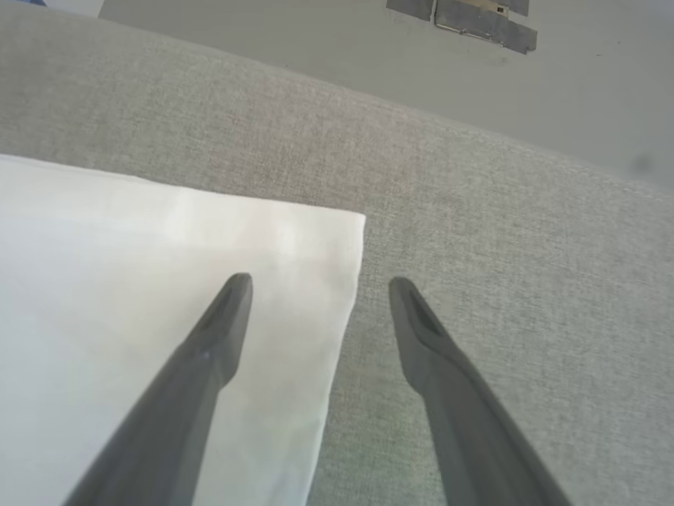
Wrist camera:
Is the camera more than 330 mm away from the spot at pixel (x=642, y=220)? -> No
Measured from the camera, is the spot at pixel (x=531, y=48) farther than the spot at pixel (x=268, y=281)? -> Yes
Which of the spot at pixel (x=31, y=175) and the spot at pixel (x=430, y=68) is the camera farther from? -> The spot at pixel (x=430, y=68), it's more distant.
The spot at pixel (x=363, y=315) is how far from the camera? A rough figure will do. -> Its depth is about 126 mm.
